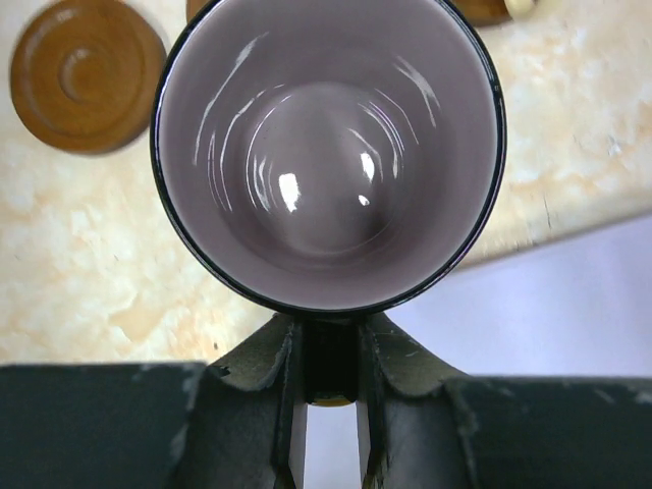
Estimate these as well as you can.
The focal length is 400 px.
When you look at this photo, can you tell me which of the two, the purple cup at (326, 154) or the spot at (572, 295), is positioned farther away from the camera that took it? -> The spot at (572, 295) is farther.
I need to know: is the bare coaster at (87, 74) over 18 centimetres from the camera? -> yes
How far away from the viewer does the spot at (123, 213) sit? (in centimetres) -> About 27.1 centimetres.
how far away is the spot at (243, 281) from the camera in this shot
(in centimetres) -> Approximately 10.2 centimetres.
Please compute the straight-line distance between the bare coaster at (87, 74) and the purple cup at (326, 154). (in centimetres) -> ~22.5 centimetres
